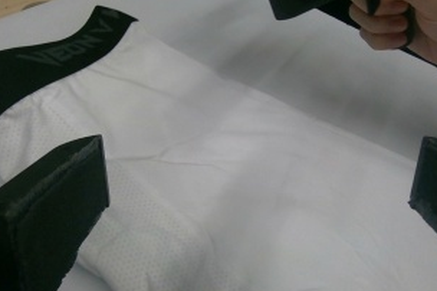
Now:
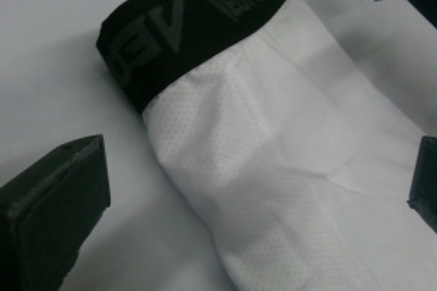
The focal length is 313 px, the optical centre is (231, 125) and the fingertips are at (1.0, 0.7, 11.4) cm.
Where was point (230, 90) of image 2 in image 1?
[47, 115]
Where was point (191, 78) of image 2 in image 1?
[9, 115]
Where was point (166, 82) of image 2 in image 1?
out of view
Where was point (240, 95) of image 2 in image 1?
[58, 117]
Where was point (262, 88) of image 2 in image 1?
[86, 107]
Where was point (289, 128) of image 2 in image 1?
[118, 129]
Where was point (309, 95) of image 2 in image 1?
[147, 100]
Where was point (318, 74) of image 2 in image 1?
[160, 82]
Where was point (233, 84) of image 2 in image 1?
[50, 110]
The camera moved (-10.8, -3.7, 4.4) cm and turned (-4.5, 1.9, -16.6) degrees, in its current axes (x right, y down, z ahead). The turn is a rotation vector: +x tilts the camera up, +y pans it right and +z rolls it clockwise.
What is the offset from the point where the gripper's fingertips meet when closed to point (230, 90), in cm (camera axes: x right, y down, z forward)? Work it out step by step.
Same point in image 1: (47, 115)
Lens distortion: small
Corrected for the turn = (47, 115) rotated by (4.5, -1.9, 16.6) degrees = (45, 35)
Disparity in x = 45 - 230 = -185 px
Pixels from centre = 45 - 231 = -186 px
Depth = (focal length * move right - pixels from centre * move ahead) / disparity = (313 * (-10.8) - (-186) * 4.4) / (-185) = (-3380.4 - (-818.4)) / (-185) = -2562 / (-185) = 13.8 cm
Right of the camera = (x - centre x) * depth / focal length = (230 - 231) * 13.8 / 313 = 0.0 cm
Down from the camera = (y - centre y) * depth / focal length = (90 - 125) * 13.8 / 313 = -1.5 cm
Offset = (right, down, depth) - fingertips = (0.0, -1.5, 13.8) - (1.0, 0.7, 11.4) = (-1.0, -2.2, 2.4) cm
Between the fingers? no
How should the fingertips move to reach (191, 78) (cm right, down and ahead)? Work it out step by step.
Same point in image 1: (9, 115)
Lens distortion: small
Corrected for the turn = (9, 115) rotated by (4.5, -1.9, 16.6) degrees = (6, 23)
Disparity in x = 6 - 191 = -185 px
Pixels from centre = 6 - 231 = -225 px
Depth = (focal length * move right - pixels from centre * move ahead) / disparity = (313 * (-10.8) - (-225) * 4.4) / (-185) = (-3380.4 - (-990)) / (-185) = -2390.4 / (-185) = 12.9 cm
Right of the camera = (x - centre x) * depth / focal length = (191 - 231) * 12.9 / 313 = -1.6 cm
Down from the camera = (y - centre y) * depth / focal length = (78 - 125) * 12.9 / 313 = -1.9 cm
Offset = (right, down, depth) - fingertips = (-1.6, -1.9, 12.9) - (1.0, 0.7, 11.4) = (-2.6, -2.6, 1.5) cm
Between the fingers? no
